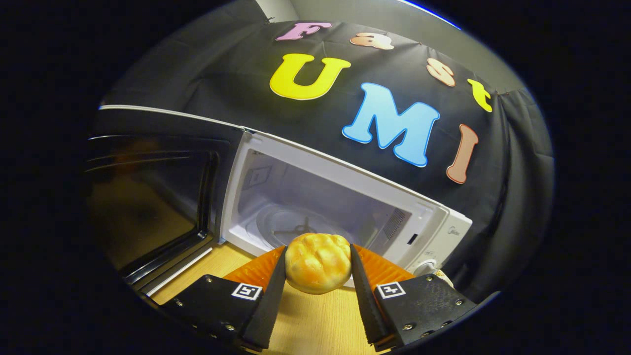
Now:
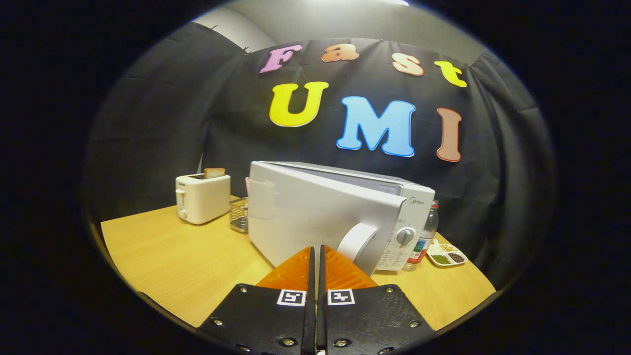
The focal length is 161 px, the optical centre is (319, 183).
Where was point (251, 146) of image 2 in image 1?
[236, 112]
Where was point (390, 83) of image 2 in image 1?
[419, 84]
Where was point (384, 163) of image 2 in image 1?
[391, 167]
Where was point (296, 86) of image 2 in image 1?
[311, 58]
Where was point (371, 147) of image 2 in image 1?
[382, 145]
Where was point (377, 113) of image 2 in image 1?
[398, 109]
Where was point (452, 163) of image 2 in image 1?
[456, 184]
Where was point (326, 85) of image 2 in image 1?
[348, 64]
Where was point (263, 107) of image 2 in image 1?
[265, 73]
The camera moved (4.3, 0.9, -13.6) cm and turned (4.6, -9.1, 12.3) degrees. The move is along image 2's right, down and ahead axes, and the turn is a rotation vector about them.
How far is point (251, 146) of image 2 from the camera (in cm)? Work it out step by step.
Same point in image 1: (236, 112)
Lens distortion: too large to triangulate
Estimated depth: about 72.9 cm
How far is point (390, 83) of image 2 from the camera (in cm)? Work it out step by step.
Same point in image 1: (419, 84)
Lens distortion: too large to triangulate
Estimated depth: about 54.9 cm
